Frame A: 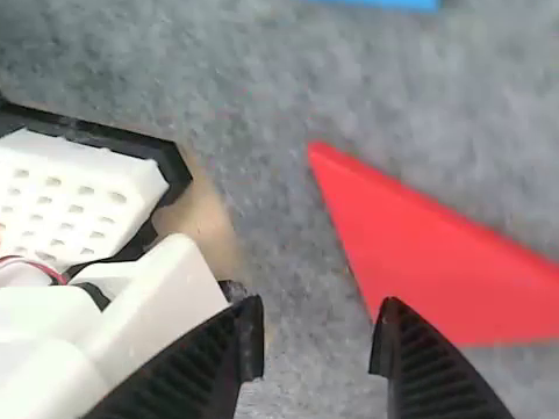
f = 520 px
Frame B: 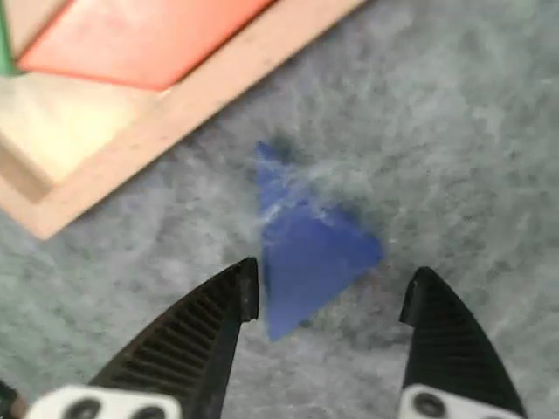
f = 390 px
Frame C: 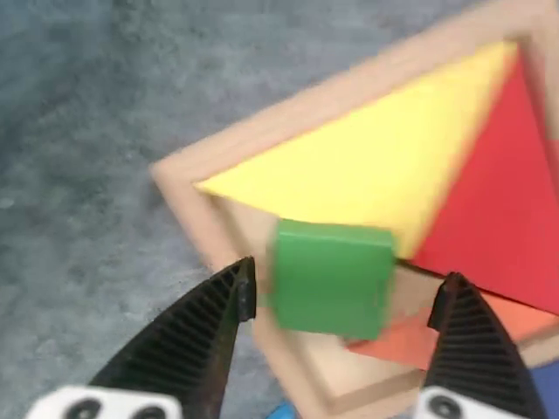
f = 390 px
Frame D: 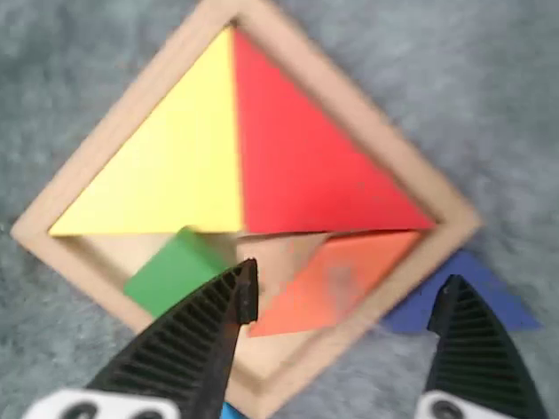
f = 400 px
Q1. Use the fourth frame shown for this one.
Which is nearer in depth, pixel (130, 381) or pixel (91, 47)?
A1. pixel (130, 381)

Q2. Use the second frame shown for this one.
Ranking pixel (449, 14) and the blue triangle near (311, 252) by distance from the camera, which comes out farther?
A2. blue triangle near (311, 252)

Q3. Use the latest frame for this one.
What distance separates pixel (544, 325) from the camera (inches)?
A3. 6.6

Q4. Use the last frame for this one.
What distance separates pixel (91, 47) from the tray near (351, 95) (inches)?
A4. 3.5

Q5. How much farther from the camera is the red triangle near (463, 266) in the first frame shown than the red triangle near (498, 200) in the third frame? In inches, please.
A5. 0.9

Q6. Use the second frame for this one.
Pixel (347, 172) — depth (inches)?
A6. 4.2

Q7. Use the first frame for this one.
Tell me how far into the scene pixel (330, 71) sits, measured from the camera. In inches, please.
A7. 5.2

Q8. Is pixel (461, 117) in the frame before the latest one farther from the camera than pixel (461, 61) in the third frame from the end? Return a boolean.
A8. True

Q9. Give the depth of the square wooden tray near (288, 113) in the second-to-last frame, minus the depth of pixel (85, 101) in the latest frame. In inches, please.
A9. -1.2

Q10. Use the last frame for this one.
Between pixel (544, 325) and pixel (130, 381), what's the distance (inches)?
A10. 6.5

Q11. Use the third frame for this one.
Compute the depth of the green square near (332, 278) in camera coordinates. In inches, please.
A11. 4.8

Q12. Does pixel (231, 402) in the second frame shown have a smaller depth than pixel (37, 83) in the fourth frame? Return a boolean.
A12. False

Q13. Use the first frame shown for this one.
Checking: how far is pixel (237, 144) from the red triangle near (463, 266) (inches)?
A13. 2.9

